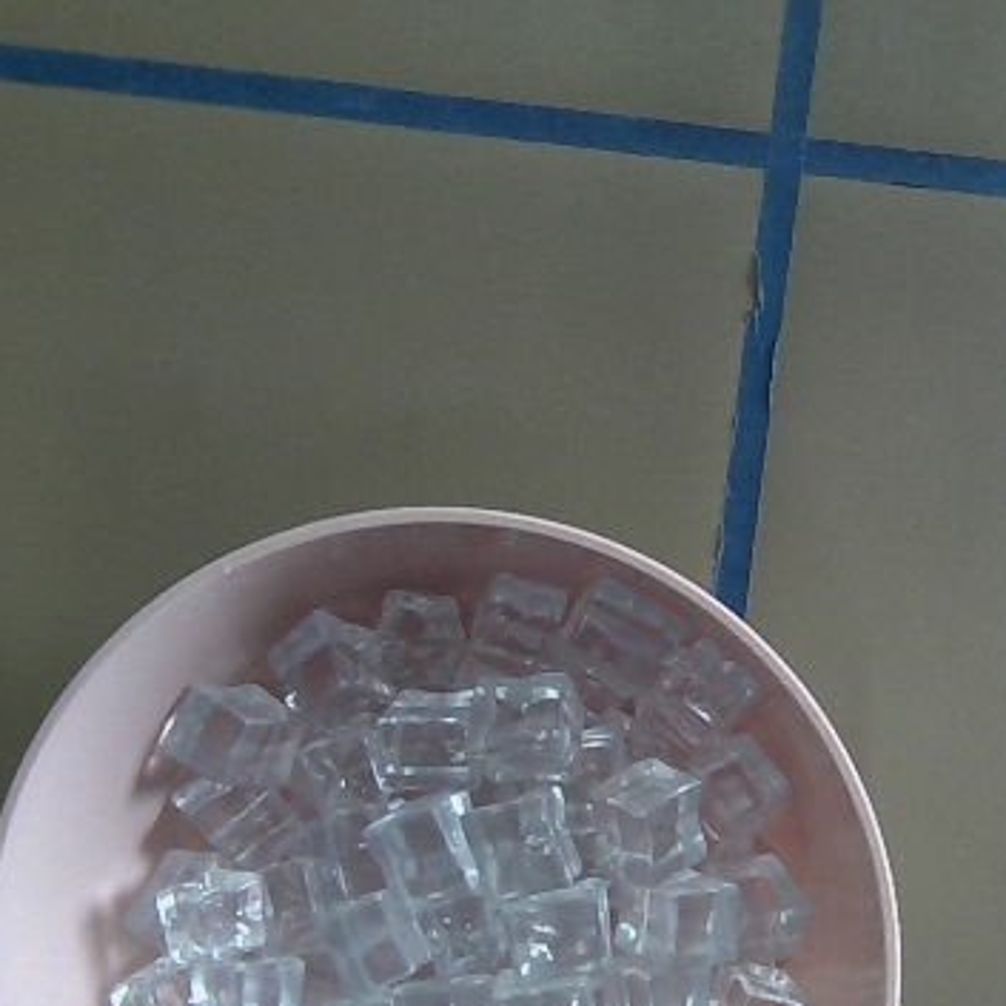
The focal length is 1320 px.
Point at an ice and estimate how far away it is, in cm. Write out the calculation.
Location: (232, 733)
Opposite edges: (175, 704), (292, 763)
Size in the image = √((292 - 175)² + (763 - 704)²) = 131 px
Real size ≈ 3.1 cm
Distance = focal length × real size / size in the image = 1320 × 3.1 / 131 = 31.2 cm
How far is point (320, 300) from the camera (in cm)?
37.6
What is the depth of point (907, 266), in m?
0.374
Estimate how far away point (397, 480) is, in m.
0.379
